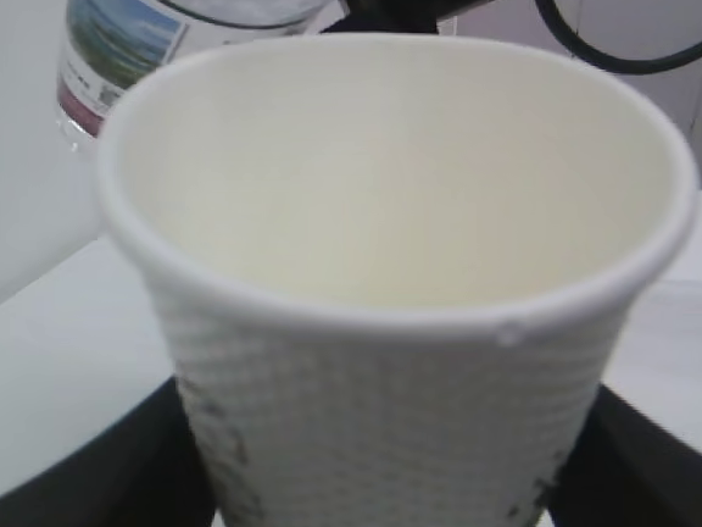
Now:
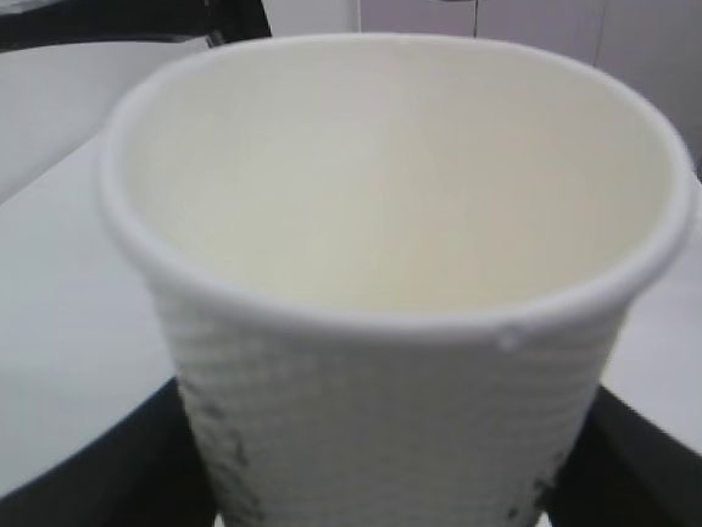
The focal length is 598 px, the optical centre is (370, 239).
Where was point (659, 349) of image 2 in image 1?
out of view
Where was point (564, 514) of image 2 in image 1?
on the gripper
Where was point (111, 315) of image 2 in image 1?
hidden
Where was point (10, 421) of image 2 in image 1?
hidden
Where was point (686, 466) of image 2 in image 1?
on the gripper
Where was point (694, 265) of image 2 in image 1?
out of view
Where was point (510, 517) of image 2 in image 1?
on the gripper
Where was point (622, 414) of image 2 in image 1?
on the gripper
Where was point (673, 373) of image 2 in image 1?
out of view
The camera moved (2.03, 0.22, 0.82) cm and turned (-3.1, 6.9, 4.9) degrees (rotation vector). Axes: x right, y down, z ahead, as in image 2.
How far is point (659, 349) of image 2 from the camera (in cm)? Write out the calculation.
Match in image 1: out of view, so can't triangulate
Estimated depth ≈ 35.9 cm
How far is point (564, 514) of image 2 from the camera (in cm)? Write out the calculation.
Match in image 1: it moves with the camera, so can't triangulate
Estimated depth ≈ 10.0 cm
